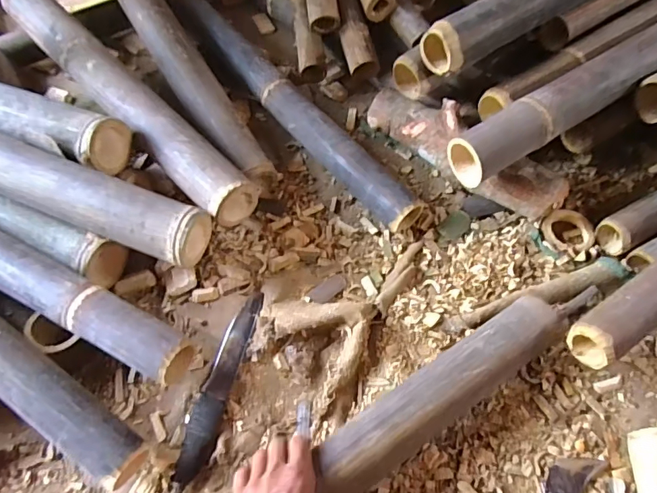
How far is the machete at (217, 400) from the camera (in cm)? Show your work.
Opposite edges: (246, 300), (183, 488)
Actual size ≈ 26.3 cm
Size in pixels = √((246 - 183)² + (488 - 300)²) = 198 px
Focal length ≈ 460 px
Distance = focal length · actual size / size in pixels = 460 · 26.3 / 198 = 61.1 cm
